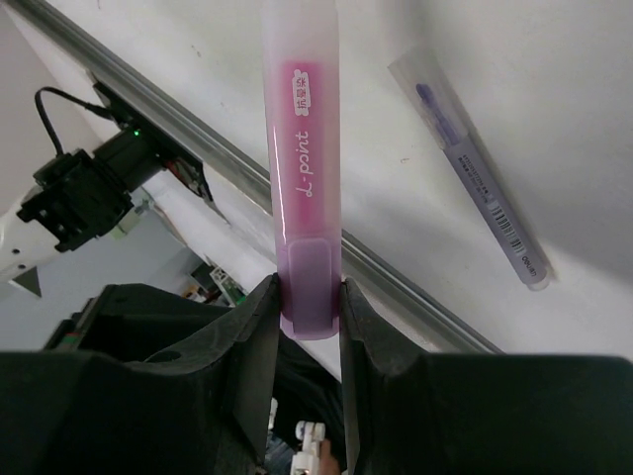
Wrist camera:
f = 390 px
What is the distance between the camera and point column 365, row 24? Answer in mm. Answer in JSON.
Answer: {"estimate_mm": 146}
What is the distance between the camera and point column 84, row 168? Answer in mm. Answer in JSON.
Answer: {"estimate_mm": 405}
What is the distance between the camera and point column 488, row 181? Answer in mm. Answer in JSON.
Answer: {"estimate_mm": 154}
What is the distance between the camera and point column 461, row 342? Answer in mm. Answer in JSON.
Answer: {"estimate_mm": 296}
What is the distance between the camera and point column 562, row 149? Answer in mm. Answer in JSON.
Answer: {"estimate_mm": 128}
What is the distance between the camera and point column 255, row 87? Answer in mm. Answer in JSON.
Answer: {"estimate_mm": 234}
